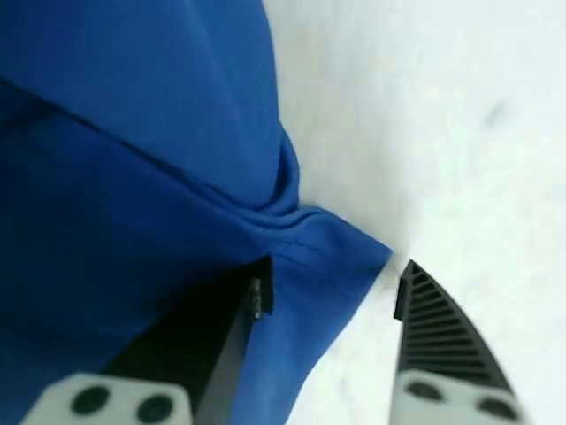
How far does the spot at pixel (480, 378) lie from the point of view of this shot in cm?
It's roughly 8.0cm from the lens.
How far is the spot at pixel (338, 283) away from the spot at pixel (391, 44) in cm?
Looks like 6.9cm.
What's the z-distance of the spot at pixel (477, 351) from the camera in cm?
Looks like 8.7cm.
